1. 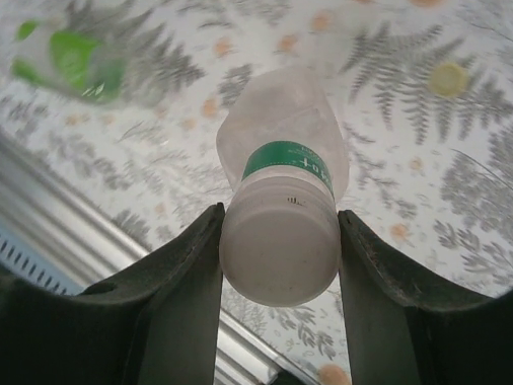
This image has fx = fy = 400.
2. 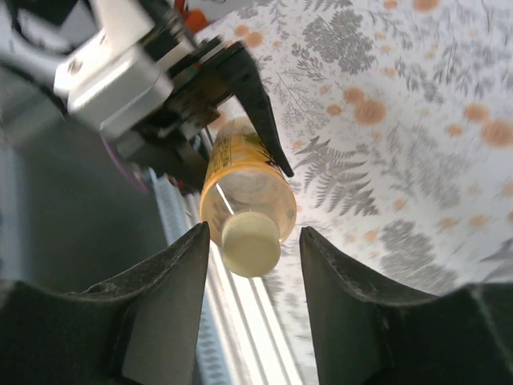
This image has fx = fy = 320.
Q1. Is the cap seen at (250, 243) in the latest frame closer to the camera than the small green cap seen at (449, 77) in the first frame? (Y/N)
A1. Y

